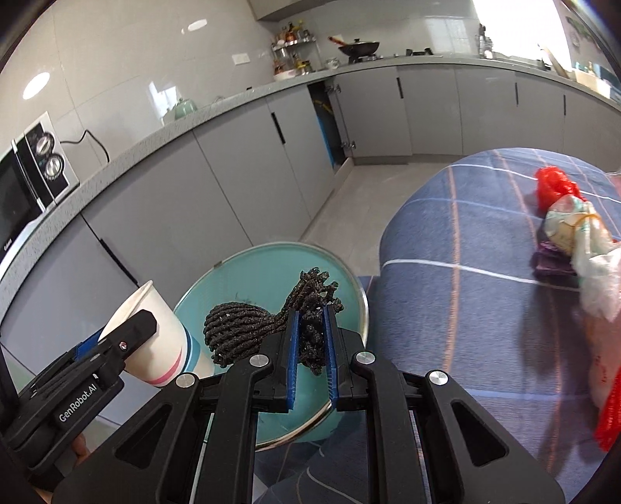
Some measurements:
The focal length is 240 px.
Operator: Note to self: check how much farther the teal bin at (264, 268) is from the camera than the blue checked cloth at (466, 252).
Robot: 5.3 inches
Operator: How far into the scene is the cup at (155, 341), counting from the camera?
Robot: 5.3 inches
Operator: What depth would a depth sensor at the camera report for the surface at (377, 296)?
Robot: 6.9 inches
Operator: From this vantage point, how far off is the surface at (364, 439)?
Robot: 3.9 inches
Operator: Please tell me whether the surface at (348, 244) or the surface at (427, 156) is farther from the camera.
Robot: the surface at (427, 156)
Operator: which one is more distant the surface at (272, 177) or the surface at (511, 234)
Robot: the surface at (272, 177)
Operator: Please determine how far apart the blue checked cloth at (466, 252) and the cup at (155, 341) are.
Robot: 9.6 inches
